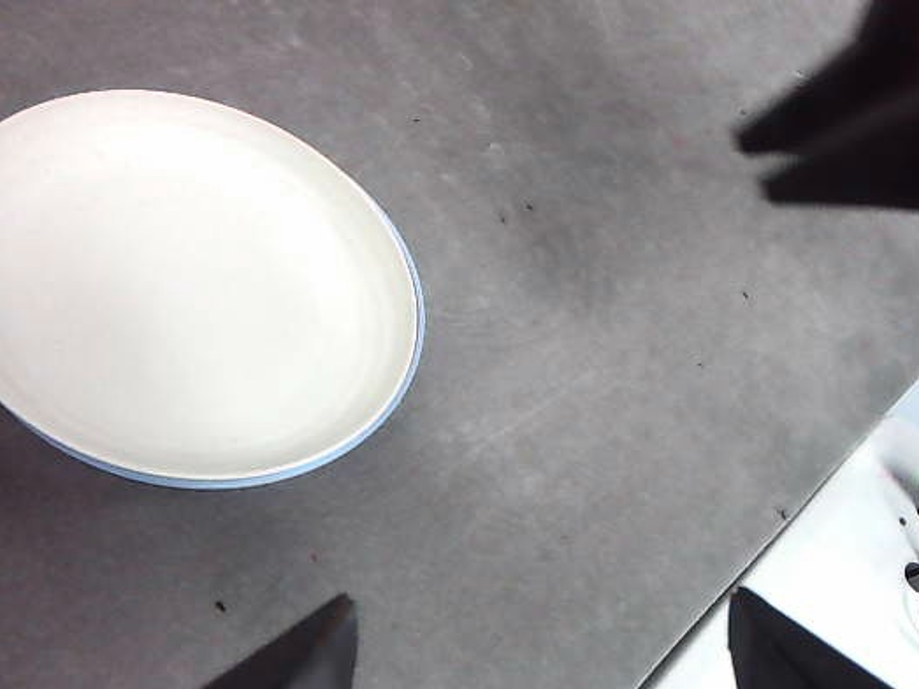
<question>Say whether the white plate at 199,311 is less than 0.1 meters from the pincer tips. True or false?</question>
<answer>False.</answer>
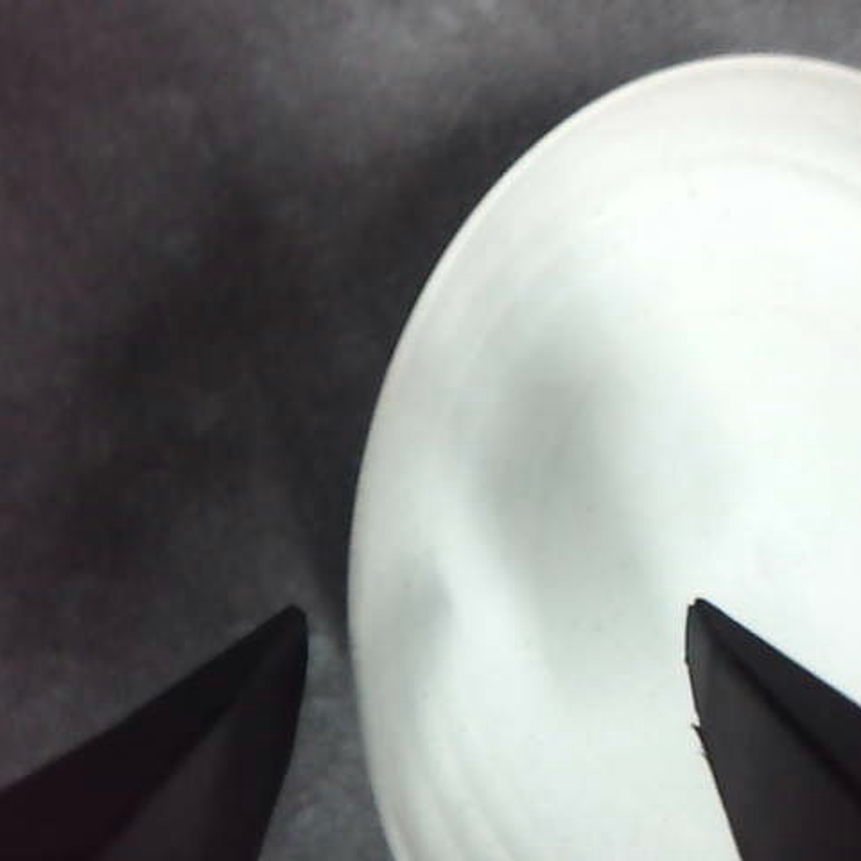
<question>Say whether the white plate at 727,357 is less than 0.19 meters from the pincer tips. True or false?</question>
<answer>True.</answer>
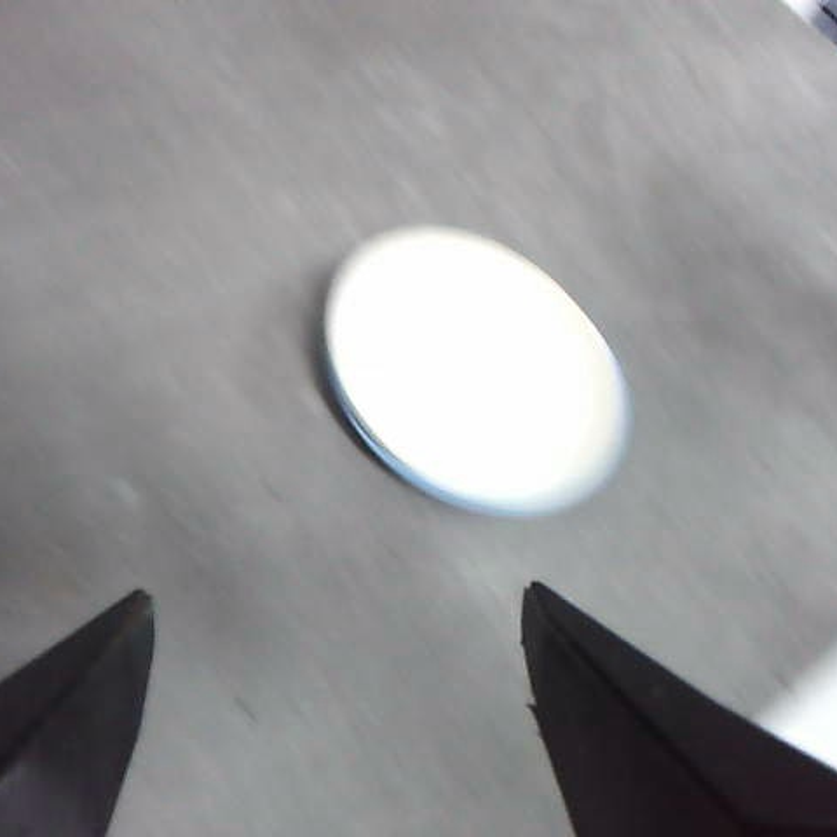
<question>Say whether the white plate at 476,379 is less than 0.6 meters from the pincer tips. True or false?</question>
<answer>True.</answer>
